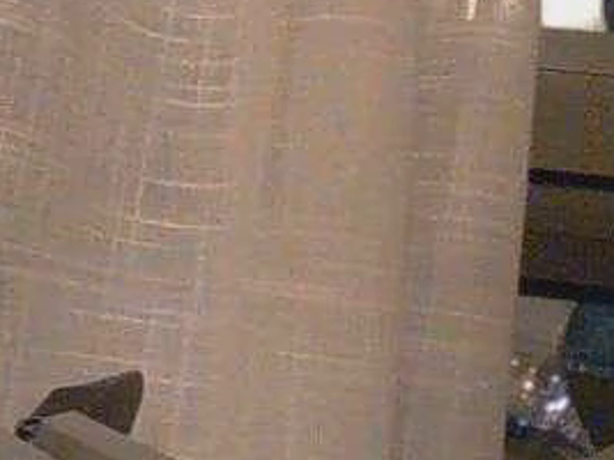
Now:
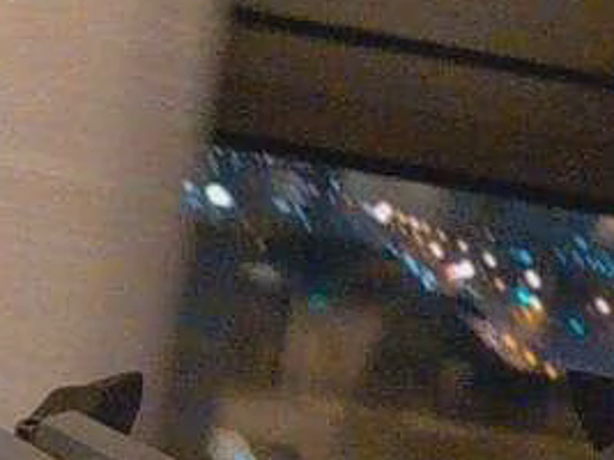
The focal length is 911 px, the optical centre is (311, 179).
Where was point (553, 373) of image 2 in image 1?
out of view
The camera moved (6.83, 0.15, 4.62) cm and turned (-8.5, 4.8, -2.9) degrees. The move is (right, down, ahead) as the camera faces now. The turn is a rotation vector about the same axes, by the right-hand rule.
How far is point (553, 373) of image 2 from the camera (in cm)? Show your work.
Match in image 1: out of view, so can't triangulate
Estimated depth ≈ 40.5 cm
